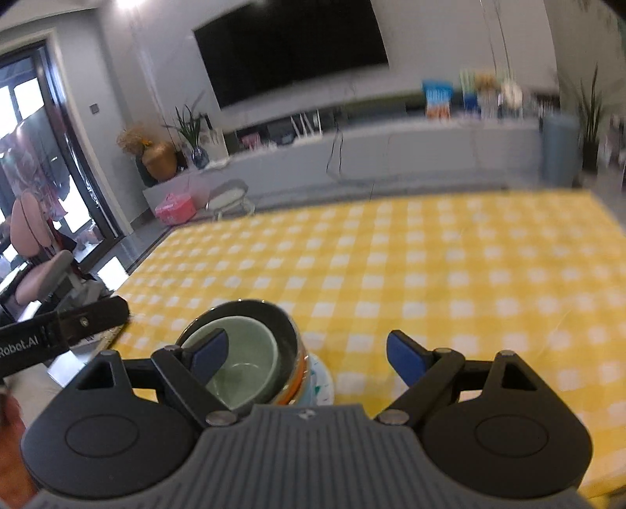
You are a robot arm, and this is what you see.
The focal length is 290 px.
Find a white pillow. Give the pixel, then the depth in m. There isn't a white pillow in this view.
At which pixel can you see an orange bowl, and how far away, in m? <299, 376>, 0.215 metres
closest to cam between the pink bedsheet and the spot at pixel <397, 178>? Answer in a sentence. I can't see the pink bedsheet here.
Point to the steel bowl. <284, 315>
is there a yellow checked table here Yes
